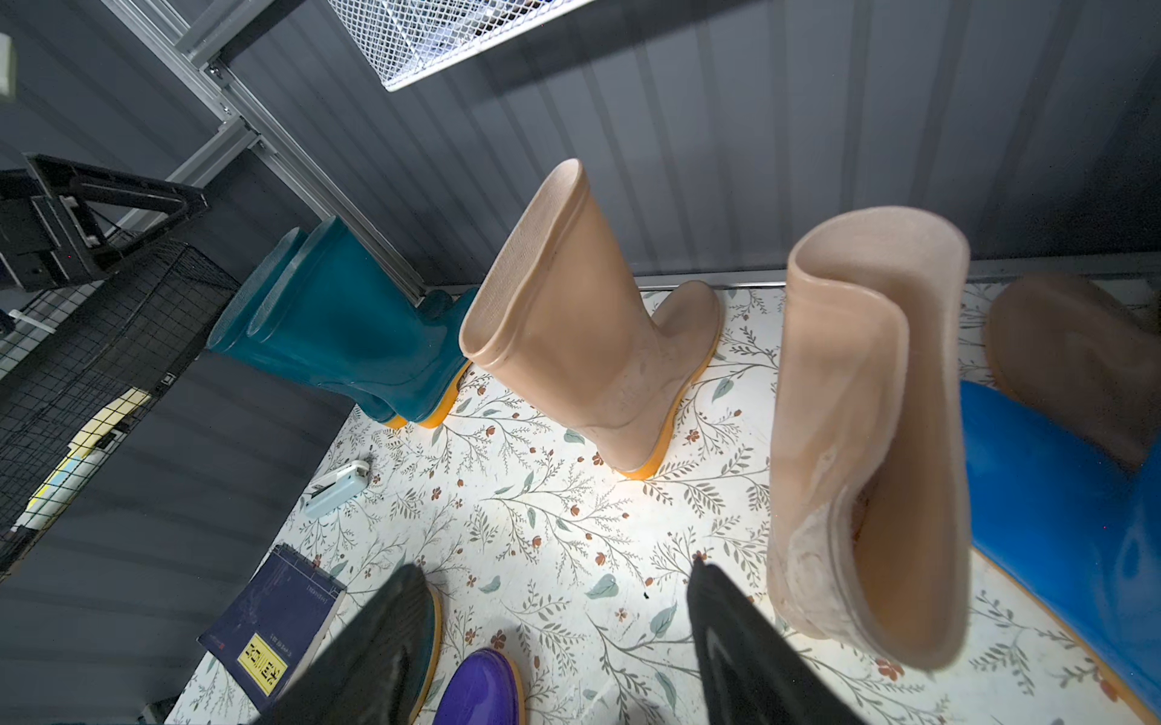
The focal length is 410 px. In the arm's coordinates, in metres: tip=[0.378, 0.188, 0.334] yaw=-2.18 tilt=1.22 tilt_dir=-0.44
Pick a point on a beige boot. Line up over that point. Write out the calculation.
Beige boot: at (558, 328)
Spot straight below the gripper: (737, 691)
Offset right in the picture ≈ -0.047 m
Offset up in the picture ≈ 0.177 m
Picture right, in the arm's axes = (cos(yaw), sin(yaw)) = (cos(-2.18), sin(-2.18)) = (-0.572, -0.820)
Picture up, in the arm's axes = (-sin(yaw), cos(yaw)) = (0.820, -0.572)
Move = offset right * picture right + offset up * picture up = -0.047 * (-0.572, -0.820) + 0.177 * (0.820, -0.572) = (0.172, -0.063) m
Goal = tip + move = (0.378, 0.188) + (0.172, -0.063) = (0.550, 0.125) m
Distance to move = sqrt(0.172^2 + (-0.063)^2) = 0.183 m
Already lined up (within 0.02 m)? 0.183 >= 0.02, so no
